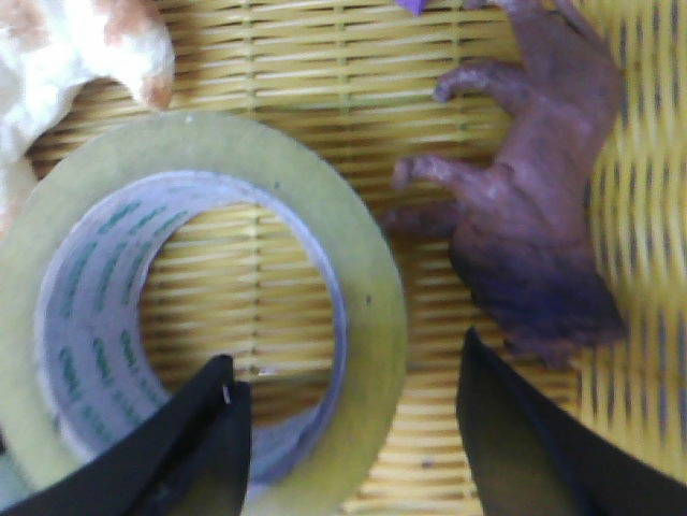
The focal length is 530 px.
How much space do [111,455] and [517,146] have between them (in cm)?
12.7

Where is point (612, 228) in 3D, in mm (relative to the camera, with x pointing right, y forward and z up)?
(83, 163, 5)

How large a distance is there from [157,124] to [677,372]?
0.510ft

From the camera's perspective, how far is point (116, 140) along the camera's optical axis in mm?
139

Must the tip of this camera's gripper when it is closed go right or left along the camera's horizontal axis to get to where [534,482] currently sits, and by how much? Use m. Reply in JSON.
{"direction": "right", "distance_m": 0.024}

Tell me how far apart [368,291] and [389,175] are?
64 millimetres

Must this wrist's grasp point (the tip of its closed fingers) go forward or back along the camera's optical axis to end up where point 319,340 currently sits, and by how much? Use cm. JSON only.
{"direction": "forward", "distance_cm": 6.8}

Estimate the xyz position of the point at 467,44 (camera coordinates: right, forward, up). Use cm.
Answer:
(4.3, 17.9, 6.8)

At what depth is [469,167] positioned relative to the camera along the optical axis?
15.6 cm

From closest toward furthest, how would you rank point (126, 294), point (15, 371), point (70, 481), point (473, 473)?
1. point (70, 481)
2. point (473, 473)
3. point (15, 371)
4. point (126, 294)

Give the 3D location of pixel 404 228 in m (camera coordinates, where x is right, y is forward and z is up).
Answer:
(0.021, 0.176, 0.006)

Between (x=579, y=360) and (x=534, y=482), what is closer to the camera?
(x=534, y=482)

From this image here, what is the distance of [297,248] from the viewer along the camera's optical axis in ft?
0.609

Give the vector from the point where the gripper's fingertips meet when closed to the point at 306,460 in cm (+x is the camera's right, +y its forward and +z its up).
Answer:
(-1.1, 1.4, -2.1)

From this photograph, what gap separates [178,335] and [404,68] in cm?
12.2

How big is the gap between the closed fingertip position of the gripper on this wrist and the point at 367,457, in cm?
2.4

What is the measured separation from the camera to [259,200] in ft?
0.450

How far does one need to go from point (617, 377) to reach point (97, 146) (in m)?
0.165

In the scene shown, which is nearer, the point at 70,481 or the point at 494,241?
the point at 70,481

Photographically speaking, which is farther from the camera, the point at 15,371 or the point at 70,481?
the point at 15,371

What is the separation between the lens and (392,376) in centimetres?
12.9

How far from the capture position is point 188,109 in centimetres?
18.6

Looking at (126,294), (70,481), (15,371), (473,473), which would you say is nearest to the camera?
(70,481)

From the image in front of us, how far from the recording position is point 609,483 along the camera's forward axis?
6.5cm

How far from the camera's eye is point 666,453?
0.151 m

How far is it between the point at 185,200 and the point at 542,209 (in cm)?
10.6

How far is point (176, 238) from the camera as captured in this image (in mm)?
188
